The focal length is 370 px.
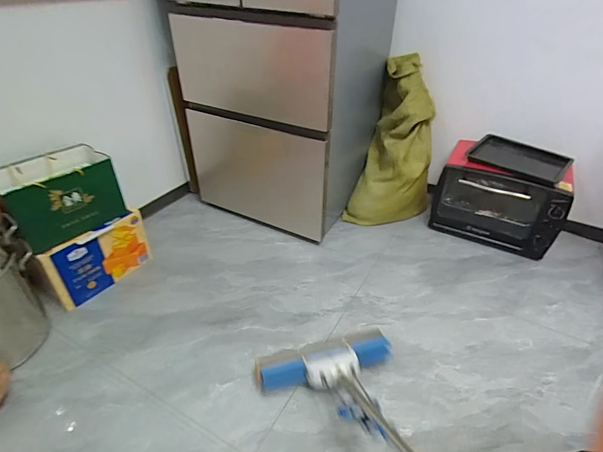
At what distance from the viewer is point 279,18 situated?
1.037m

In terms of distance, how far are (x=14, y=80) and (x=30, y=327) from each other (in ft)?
2.759

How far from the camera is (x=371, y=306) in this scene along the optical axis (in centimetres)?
121.0

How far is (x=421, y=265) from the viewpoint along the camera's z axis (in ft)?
4.508

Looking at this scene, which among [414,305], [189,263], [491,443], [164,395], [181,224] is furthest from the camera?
[181,224]

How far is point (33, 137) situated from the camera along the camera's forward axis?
1415mm

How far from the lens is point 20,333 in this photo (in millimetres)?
1052

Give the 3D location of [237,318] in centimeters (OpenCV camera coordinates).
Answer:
(-20.0, 29.5, 116.9)

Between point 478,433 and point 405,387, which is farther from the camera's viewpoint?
point 405,387

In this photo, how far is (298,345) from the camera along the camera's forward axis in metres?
1.084

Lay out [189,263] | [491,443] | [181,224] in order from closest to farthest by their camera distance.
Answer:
[491,443] < [189,263] < [181,224]

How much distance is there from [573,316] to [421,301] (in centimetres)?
48.3

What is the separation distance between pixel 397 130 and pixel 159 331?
3.694 feet

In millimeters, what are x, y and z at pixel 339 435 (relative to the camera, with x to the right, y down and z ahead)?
(94, 513, 887)

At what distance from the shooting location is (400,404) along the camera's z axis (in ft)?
3.096

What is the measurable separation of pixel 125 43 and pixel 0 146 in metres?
0.616

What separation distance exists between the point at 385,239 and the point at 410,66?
0.682 meters

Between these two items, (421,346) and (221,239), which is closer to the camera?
(421,346)

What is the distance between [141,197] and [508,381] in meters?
1.548

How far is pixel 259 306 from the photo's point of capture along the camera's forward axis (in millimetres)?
1209

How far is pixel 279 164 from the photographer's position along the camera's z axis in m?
1.634

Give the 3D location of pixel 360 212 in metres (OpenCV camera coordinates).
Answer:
(0.251, -0.056, 1.536)
